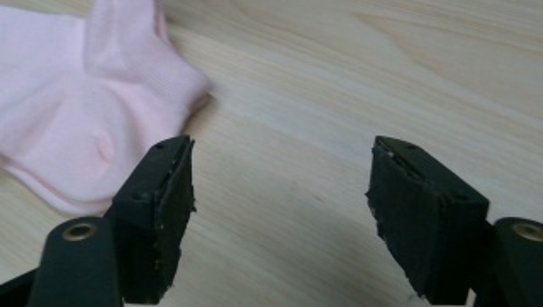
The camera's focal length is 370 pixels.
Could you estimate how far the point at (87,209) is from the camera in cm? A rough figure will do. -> 14
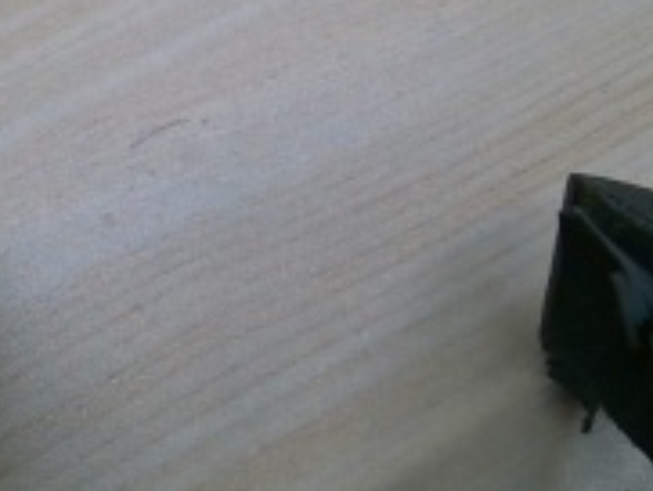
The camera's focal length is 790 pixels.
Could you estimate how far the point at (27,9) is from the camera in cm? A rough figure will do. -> 12
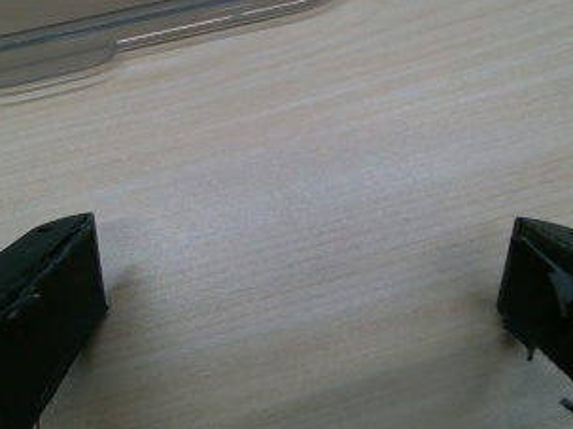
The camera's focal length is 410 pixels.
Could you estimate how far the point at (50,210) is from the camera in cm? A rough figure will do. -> 11
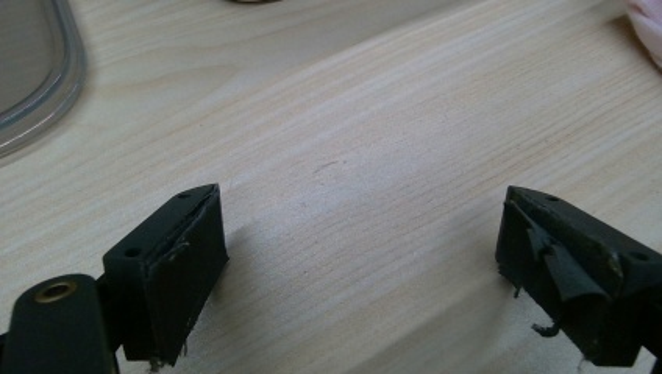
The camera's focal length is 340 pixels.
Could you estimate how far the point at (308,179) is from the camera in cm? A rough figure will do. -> 12
